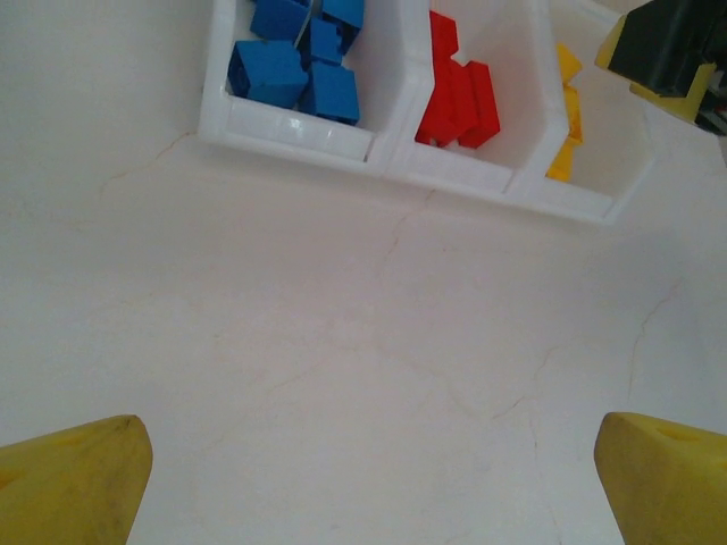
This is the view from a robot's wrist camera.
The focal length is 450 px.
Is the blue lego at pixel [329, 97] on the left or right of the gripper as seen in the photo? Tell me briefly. My answer: left.
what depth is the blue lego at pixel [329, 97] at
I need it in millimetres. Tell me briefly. Roughly 295 millimeters from the viewpoint.
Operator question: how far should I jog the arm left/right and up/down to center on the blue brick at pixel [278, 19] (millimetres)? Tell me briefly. Move 61 millimeters to the left and 96 millimeters up.
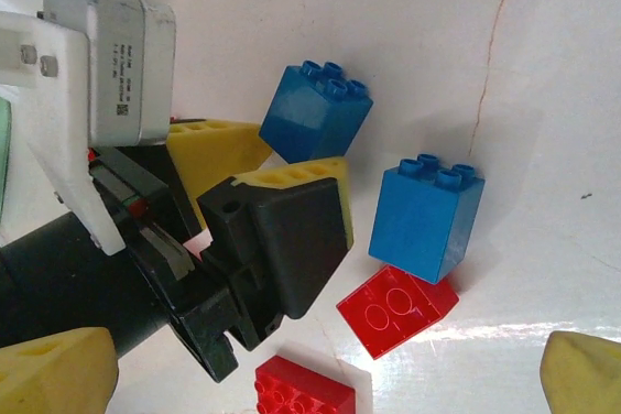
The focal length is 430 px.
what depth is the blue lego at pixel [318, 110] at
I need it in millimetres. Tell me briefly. Roughly 188 millimeters from the viewpoint.
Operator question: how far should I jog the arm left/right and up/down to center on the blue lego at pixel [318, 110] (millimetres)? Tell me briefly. Move 4 millimeters to the left and 21 millimeters up.
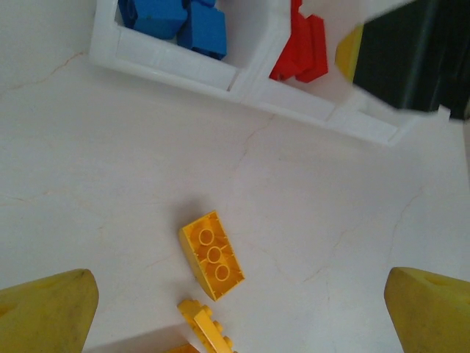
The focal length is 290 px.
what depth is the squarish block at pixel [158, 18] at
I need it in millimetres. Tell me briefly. Roughly 213 millimeters from the viewpoint.
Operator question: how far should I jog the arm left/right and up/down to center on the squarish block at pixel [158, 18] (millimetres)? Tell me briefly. Move 60 millimeters to the left and 85 millimeters up.
